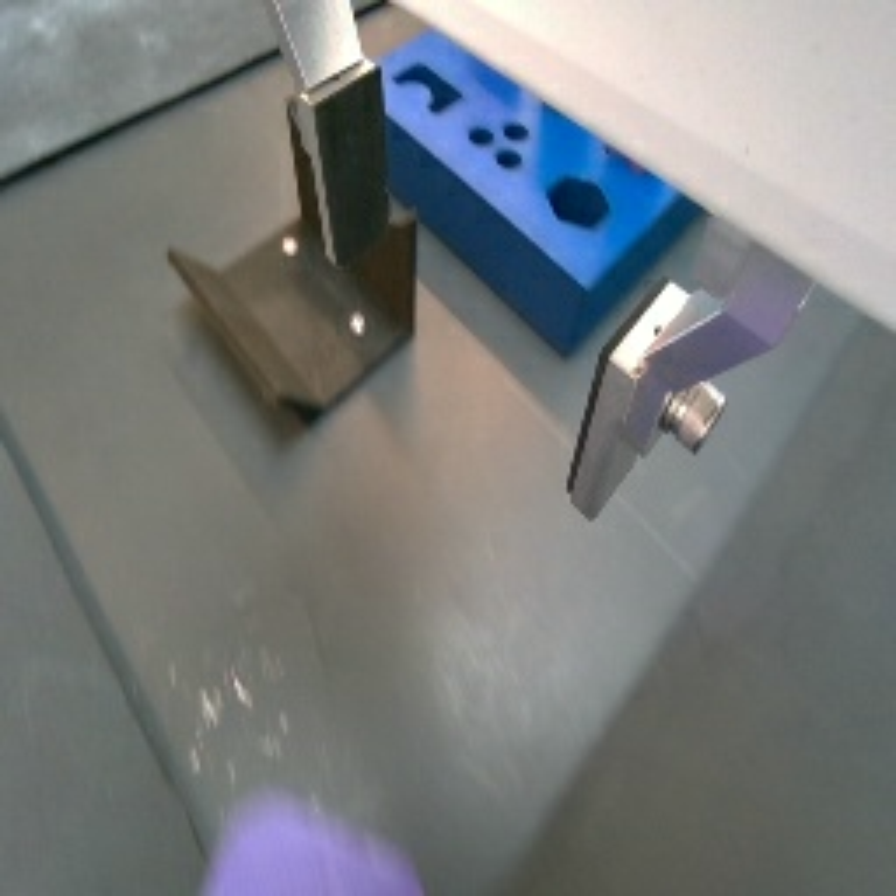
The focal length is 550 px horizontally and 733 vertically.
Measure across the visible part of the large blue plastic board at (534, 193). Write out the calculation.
Real size ≈ 23.0 cm
Edges: (387, 57), (631, 282)
Size in pixels = √((631 - 387)² + (282 - 57)²) = 332 px
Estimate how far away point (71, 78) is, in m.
0.427
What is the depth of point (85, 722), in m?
0.232
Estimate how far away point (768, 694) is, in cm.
22.5
